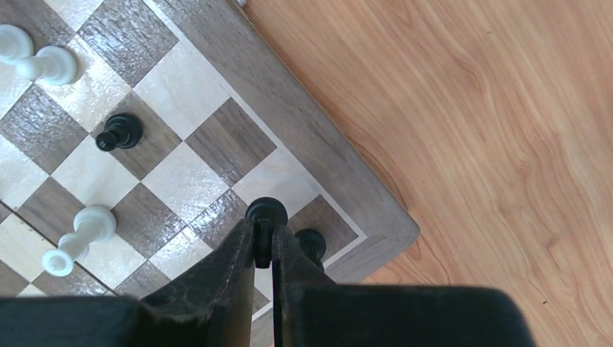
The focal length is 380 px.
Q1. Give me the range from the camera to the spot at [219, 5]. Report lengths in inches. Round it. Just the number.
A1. 6

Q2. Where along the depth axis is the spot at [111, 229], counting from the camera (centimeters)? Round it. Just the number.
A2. 17

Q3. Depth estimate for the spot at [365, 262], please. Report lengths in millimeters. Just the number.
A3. 195

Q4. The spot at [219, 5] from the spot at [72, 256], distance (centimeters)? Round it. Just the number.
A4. 12

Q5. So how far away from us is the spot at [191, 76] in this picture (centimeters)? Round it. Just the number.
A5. 16

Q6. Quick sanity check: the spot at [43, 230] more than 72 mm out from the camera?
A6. yes

